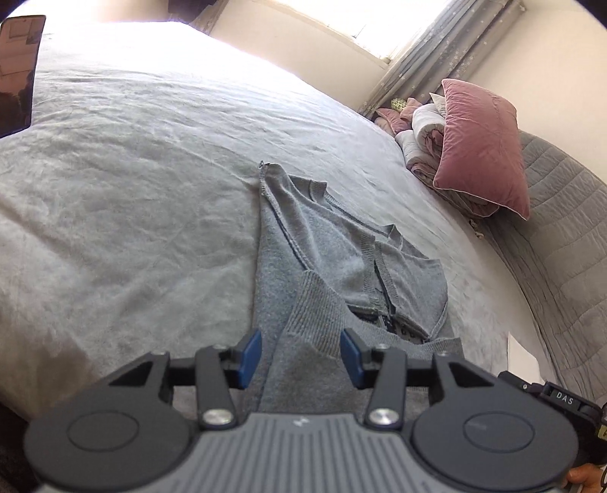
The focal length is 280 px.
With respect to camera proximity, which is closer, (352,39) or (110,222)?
(110,222)

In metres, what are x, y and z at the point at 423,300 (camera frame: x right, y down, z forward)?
(0.167, 0.046, 0.360)

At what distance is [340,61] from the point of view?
73.89 inches

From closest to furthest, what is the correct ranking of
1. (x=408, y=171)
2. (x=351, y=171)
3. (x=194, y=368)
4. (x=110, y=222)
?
(x=194, y=368) → (x=110, y=222) → (x=351, y=171) → (x=408, y=171)

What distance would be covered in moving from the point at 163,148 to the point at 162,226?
133 mm

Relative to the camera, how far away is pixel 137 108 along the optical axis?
309 mm

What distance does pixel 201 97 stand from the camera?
0.439 m

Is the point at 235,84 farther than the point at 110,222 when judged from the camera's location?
Yes

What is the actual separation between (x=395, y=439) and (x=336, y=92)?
2.516 m

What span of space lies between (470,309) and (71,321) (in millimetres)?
564

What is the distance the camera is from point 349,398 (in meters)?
0.184

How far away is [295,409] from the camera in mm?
163

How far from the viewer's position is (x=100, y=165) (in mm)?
214

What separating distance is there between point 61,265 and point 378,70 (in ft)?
8.333

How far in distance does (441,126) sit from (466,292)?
77.8 centimetres

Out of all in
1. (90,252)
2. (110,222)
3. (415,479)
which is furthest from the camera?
(110,222)

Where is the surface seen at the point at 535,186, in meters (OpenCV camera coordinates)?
(1.040, -0.360, 0.895)

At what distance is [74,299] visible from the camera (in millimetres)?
136

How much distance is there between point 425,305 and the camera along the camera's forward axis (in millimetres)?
355

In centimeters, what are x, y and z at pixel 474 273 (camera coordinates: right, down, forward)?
(42.1, 1.6, 59.6)

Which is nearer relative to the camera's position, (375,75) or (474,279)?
(474,279)

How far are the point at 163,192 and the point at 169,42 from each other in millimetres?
861

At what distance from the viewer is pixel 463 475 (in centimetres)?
3.7
